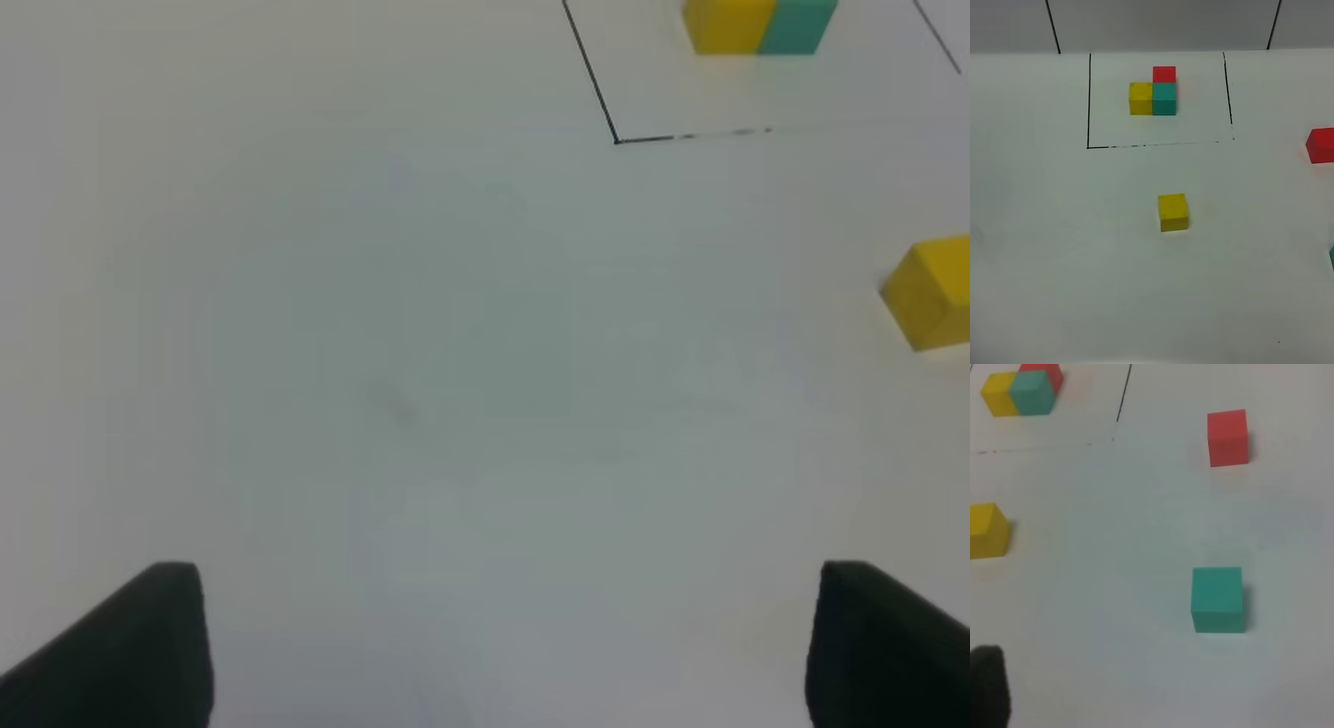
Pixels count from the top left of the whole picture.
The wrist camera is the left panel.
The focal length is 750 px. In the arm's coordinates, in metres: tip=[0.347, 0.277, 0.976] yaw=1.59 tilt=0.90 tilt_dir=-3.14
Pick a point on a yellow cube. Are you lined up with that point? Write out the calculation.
Yellow cube: pixel (934, 293)
Going straight down, the gripper lands at: (472, 709)
Offset right in the picture ≈ 0.247 m
Offset up in the picture ≈ 0.199 m
Picture right, in the arm's axes = (cos(yaw), sin(yaw)) = (cos(1.59), sin(1.59)) = (-0.019, 1.000)
Picture up, in the arm's axes = (-sin(yaw), cos(yaw)) = (-1.000, -0.019)
Move = offset right * picture right + offset up * picture up = 0.247 * (-0.019, 1.000) + 0.199 * (-1.000, -0.019) = (-0.204, 0.243) m
Goal = tip + move = (0.347, 0.277) + (-0.204, 0.243) = (0.143, 0.520) m
Distance to move = sqrt((-0.204)^2 + 0.243^2) = 0.317 m
Lined up (within 0.02 m)? 0.317 >= 0.02, so no
